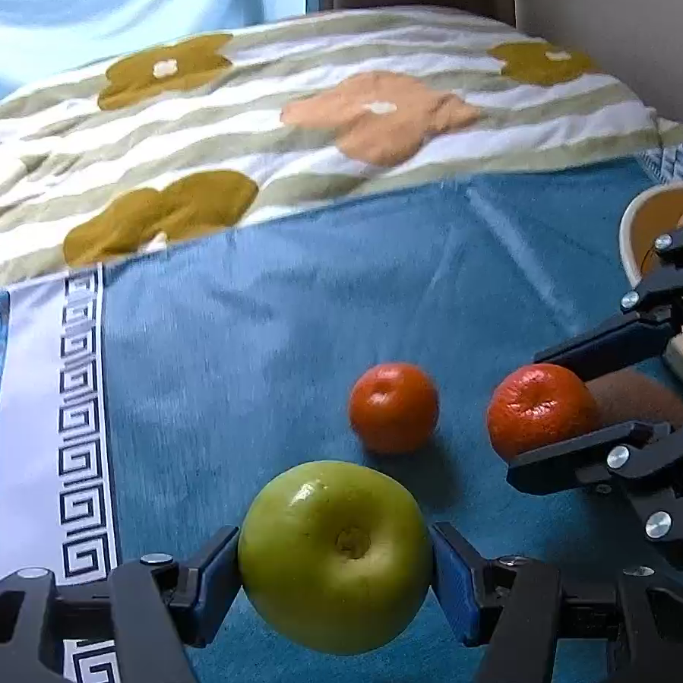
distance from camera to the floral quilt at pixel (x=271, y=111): 0.789 m
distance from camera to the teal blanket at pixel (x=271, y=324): 0.287 m
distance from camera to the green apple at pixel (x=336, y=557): 0.129 m
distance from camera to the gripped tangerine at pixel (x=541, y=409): 0.181 m
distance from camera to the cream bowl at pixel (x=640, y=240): 0.276 m
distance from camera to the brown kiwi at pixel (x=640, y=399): 0.207 m
